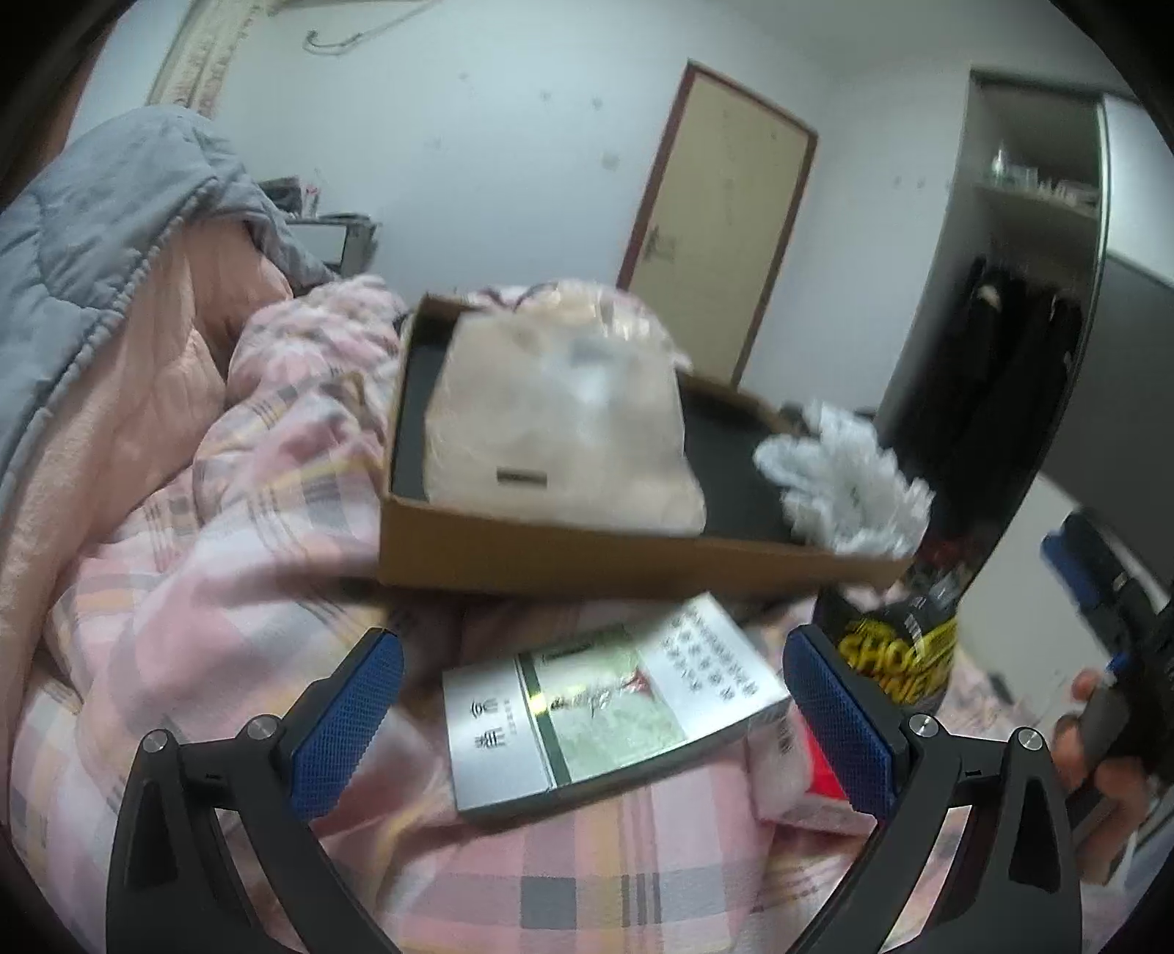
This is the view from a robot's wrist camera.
Which half of the photo, right or left, would you crop off to keep the red-white tissue pack seen at <815, 771>? left
Pushed sideways the short way to the frame's border, which border does the red-white tissue pack seen at <815, 771> hit, left or right? right
If this photo were mirrored side-to-side, on which side of centre would the crumpled white plastic bag seen at <844, 470> be: left or right? left
